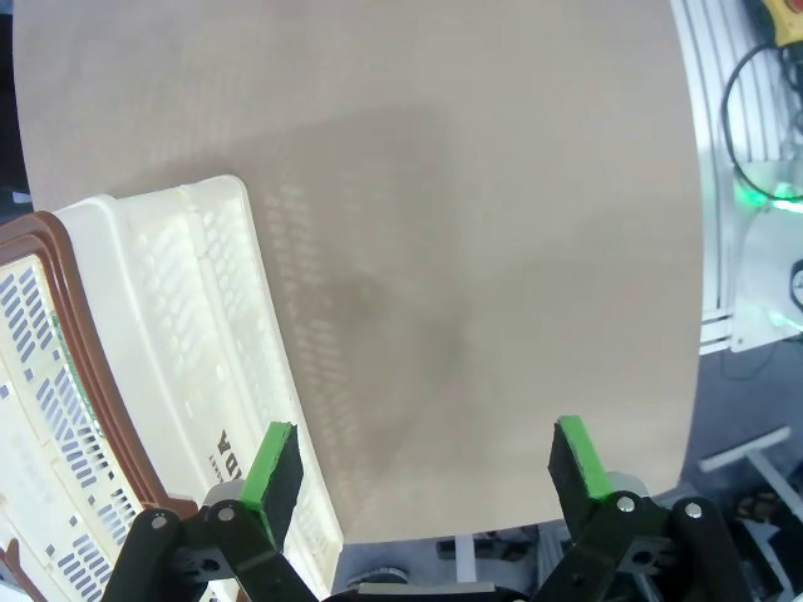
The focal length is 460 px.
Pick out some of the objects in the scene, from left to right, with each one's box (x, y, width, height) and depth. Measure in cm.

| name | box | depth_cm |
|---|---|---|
| white plastic basket | [0, 255, 141, 347] | 32.9 |
| white plastic basket | [56, 176, 287, 421] | 22.2 |

